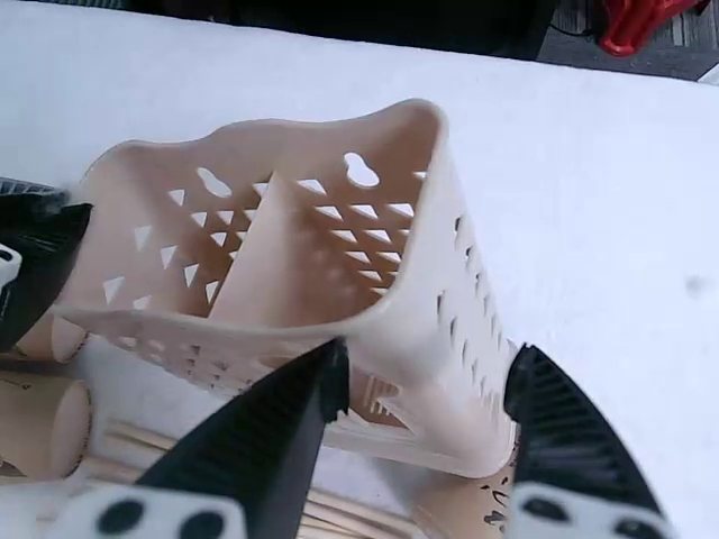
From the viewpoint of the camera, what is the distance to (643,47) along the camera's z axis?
1259 millimetres

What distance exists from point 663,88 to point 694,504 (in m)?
0.284

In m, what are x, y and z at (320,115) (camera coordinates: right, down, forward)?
(-0.037, -0.113, 0.369)

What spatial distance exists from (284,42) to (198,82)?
0.236 feet

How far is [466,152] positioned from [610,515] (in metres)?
0.311

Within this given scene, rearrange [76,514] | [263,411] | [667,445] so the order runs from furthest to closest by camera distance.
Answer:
[667,445], [263,411], [76,514]

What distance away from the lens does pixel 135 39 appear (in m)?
0.388

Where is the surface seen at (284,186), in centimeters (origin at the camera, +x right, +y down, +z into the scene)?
(-3.4, -3.3, 20.2)

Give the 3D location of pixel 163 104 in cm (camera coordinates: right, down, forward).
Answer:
(-15.2, -12.1, 37.2)

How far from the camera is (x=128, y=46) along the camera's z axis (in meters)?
0.386

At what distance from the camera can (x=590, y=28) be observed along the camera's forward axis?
1.269m

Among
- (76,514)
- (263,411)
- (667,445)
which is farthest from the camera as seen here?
(667,445)

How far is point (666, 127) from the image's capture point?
0.365 meters

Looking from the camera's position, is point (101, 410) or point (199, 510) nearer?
point (199, 510)

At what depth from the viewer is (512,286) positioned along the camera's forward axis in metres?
0.332

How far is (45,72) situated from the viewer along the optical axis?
0.380 metres

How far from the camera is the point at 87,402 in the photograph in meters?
0.303

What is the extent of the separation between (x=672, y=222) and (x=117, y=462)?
388 millimetres

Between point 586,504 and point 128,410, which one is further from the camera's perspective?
point 128,410

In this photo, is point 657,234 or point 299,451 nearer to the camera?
point 299,451

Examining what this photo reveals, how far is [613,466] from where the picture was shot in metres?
0.086

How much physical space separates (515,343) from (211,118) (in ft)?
0.864

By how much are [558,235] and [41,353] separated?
325mm
